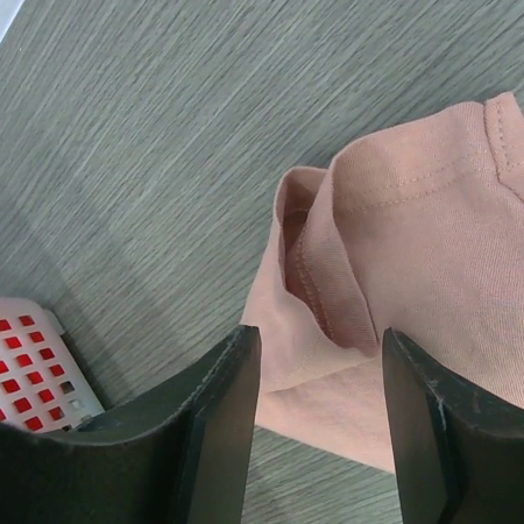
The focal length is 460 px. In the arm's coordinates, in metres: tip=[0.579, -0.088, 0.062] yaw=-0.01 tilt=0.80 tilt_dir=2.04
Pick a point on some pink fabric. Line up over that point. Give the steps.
Pink fabric: at (434, 233)
Where the gripper would land: (327, 333)
Gap right in the image ≈ 0.032 m
Gap up in the image ≈ 0.033 m
Image right, in the arm's axes = (cos(yaw), sin(yaw)) = (cos(-0.01), sin(-0.01)) = (1.000, -0.010)
Image up, in the arm's axes = (-sin(yaw), cos(yaw)) = (0.010, 1.000)
Move = gap right × image right + gap up × image up = 0.032 × (1.000, -0.010) + 0.033 × (0.010, 1.000) = (0.032, 0.033) m
Goal = tip + move = (0.579, -0.088) + (0.032, 0.033) = (0.611, -0.055) m
Distance to move = √(0.032² + 0.033²) = 0.046 m
Lined up before moving (within 0.02 m)? 0.046 ≥ 0.02, so no
